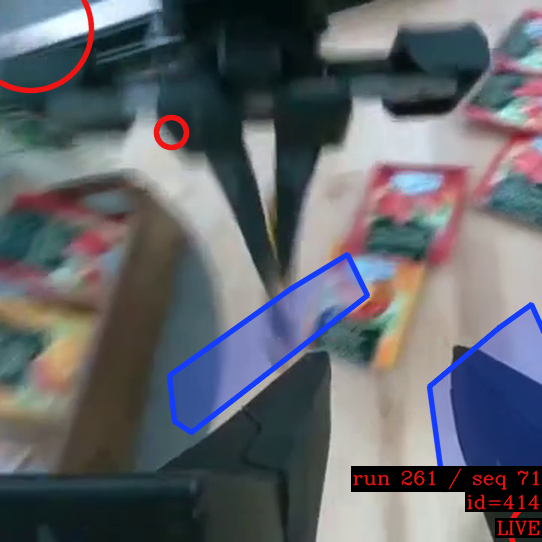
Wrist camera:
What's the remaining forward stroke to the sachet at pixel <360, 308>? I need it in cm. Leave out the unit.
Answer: 17.0
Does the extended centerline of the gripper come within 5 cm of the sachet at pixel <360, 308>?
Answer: no
